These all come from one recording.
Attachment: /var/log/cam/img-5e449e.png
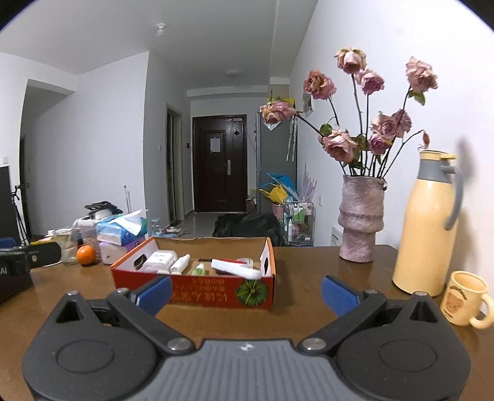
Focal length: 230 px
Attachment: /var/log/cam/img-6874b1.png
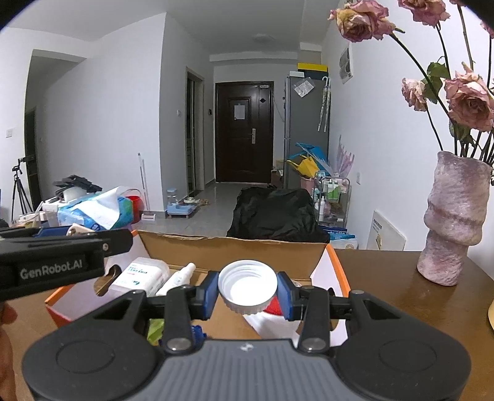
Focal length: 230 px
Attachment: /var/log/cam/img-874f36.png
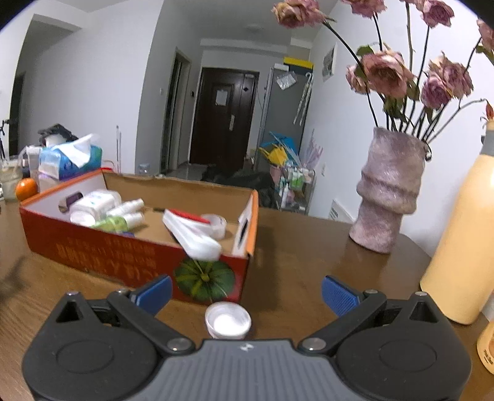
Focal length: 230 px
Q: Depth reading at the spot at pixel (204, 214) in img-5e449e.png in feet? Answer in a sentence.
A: From where the picture was taken, the spot at pixel (204, 214) in img-5e449e.png is about 15.9 feet away.
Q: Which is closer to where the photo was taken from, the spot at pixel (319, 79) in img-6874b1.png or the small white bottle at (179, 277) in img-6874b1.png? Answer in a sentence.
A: When the spot at pixel (319, 79) in img-6874b1.png and the small white bottle at (179, 277) in img-6874b1.png are compared by distance to the camera, the closer is the small white bottle at (179, 277) in img-6874b1.png.
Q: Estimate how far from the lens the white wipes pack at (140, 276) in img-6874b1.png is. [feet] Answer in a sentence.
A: In camera coordinates, the white wipes pack at (140, 276) in img-6874b1.png has a depth of 1.0 feet.
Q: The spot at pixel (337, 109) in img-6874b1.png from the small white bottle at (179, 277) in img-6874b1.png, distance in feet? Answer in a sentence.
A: A straight line from the spot at pixel (337, 109) in img-6874b1.png to the small white bottle at (179, 277) in img-6874b1.png would be 8.1 feet long.
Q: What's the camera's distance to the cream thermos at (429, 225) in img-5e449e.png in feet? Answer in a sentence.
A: Relative to the camera, the cream thermos at (429, 225) in img-5e449e.png sits at a depth of 1.2 feet.
